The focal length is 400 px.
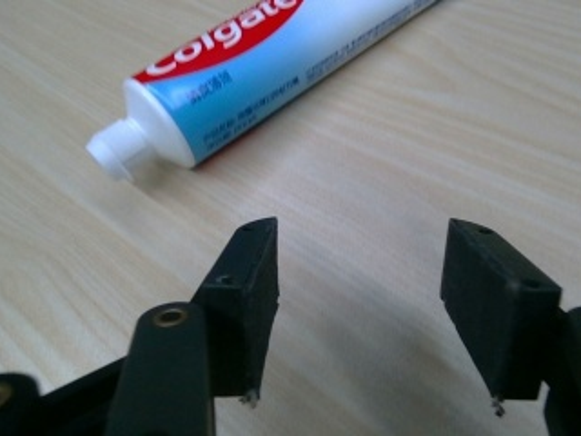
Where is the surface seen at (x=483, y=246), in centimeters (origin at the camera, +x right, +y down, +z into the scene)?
(4.0, 0.6, 7.9)

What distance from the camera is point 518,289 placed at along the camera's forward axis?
0.064 metres

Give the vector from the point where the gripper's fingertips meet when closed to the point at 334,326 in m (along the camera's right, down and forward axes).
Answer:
(-0.003, 0.029, 0.016)

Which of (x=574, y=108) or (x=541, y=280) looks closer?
(x=541, y=280)

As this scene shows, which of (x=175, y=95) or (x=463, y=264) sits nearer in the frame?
(x=463, y=264)

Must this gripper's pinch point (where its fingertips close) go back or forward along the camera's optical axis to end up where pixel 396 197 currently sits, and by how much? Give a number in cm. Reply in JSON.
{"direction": "forward", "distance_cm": 3.5}

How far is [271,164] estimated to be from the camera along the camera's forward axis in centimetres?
16.2

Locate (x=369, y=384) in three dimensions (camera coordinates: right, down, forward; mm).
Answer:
(24, 50, 117)

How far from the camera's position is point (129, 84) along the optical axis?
0.459 ft

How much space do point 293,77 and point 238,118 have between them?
0.029m

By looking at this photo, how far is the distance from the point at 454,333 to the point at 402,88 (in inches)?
4.23

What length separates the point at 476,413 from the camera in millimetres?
109

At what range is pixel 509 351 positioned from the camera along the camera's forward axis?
67 millimetres

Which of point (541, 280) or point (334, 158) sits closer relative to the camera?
point (541, 280)

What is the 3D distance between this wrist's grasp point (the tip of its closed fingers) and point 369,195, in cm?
4.2

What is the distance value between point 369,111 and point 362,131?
0.037 feet

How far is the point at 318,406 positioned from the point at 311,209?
67 mm

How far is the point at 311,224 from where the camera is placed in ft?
0.481

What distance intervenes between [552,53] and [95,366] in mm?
223

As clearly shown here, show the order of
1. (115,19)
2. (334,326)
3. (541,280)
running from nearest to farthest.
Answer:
(541,280)
(334,326)
(115,19)

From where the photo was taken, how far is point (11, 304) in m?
0.149

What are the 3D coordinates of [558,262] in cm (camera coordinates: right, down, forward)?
(9.0, 1.5, 12.5)

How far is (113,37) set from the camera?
0.716 ft

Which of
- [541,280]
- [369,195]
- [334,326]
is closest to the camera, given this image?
[541,280]

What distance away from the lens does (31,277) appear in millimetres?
154

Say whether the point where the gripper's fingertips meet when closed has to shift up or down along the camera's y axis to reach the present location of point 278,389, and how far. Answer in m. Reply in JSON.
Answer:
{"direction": "down", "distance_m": 0.046}

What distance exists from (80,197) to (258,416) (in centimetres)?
11.4
